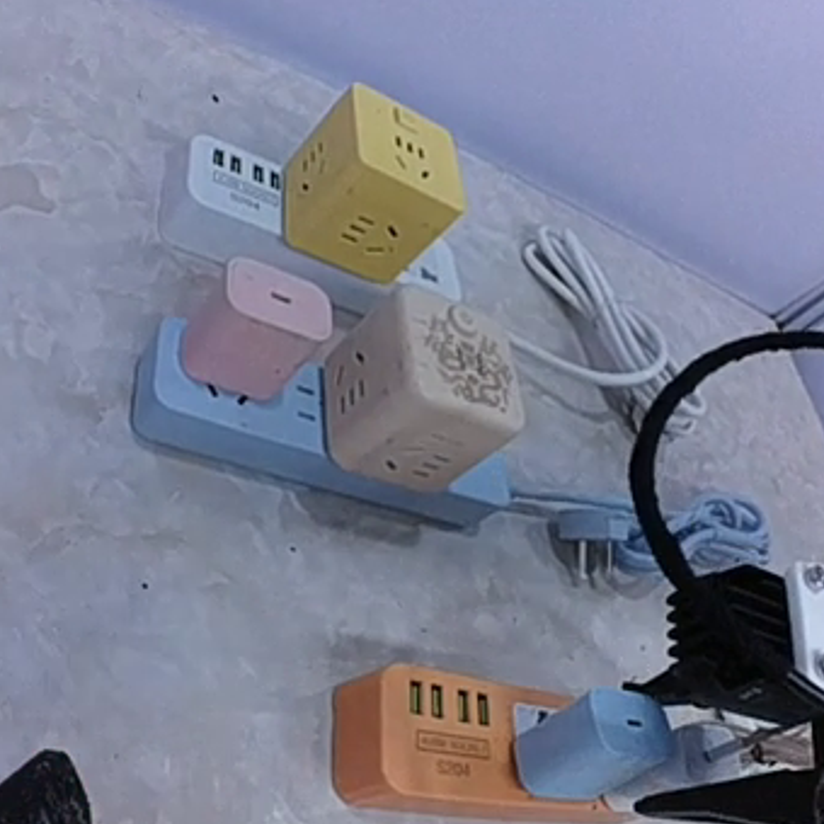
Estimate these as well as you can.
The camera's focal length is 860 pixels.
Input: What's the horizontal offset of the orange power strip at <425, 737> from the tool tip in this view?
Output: Left by 0.006 m.
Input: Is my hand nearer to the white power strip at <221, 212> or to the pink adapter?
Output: The pink adapter.
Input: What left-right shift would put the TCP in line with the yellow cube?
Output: Left by 0.027 m.
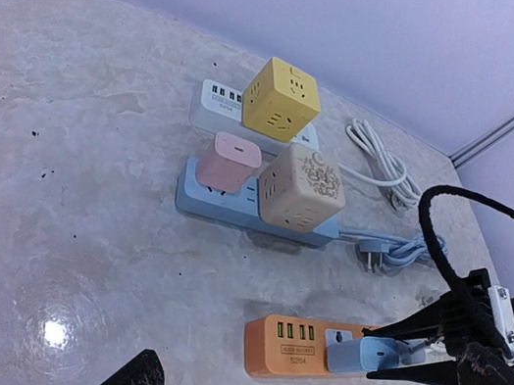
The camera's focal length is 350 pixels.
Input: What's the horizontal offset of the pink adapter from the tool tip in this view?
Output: Left by 0.058 m.
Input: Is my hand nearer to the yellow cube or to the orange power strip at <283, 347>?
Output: The orange power strip.
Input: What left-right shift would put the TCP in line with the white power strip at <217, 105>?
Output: Left by 0.093 m.
